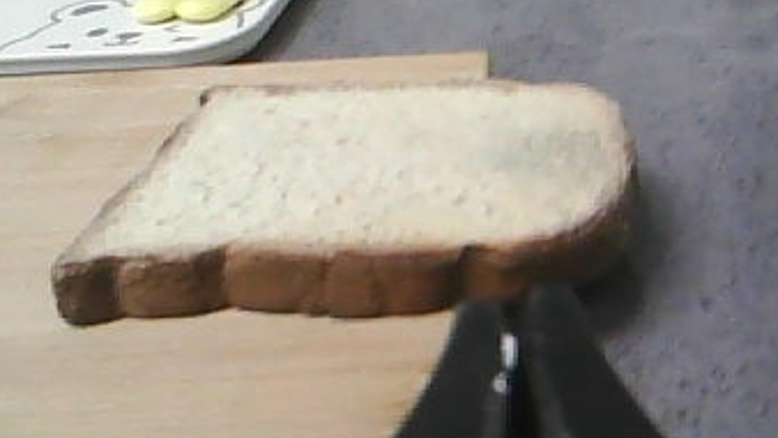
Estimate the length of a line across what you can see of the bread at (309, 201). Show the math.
True size ≈ 13.8 cm
Edges: (102, 207), (631, 193)
Size in pixels = sqrt((631 - 102)^2 + (207 - 193)^2) = 529 px
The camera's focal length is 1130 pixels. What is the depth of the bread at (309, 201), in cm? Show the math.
Distance = focal length * true size / size in pixels = 1130 * 13.8 / 529 = 29.5 cm
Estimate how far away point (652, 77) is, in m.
0.444
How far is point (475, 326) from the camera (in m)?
0.104
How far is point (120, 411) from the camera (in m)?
0.247
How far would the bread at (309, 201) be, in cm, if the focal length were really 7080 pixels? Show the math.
Distance = focal length * true size / size in pixels = 7080 * 13.8 / 529 = 184.7 cm
